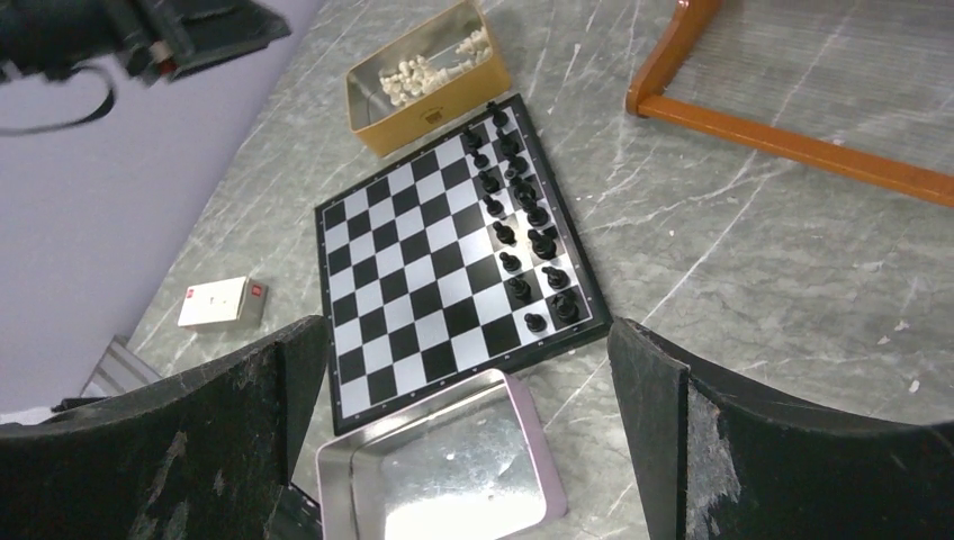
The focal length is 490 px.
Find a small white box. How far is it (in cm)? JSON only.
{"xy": [223, 306], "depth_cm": 57.9}
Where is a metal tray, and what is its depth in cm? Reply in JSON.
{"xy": [442, 473], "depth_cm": 41.8}
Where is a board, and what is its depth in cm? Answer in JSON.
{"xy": [425, 309], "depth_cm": 47.1}
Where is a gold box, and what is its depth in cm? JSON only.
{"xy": [388, 126], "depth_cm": 56.1}
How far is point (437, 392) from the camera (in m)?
0.436
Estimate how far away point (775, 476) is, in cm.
6.2
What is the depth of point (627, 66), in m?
0.495
